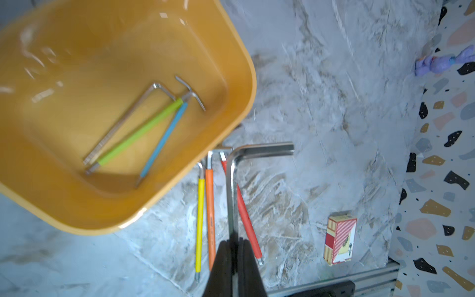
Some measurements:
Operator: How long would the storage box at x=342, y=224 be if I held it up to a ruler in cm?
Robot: Roughly 9.9 centimetres at its longest.
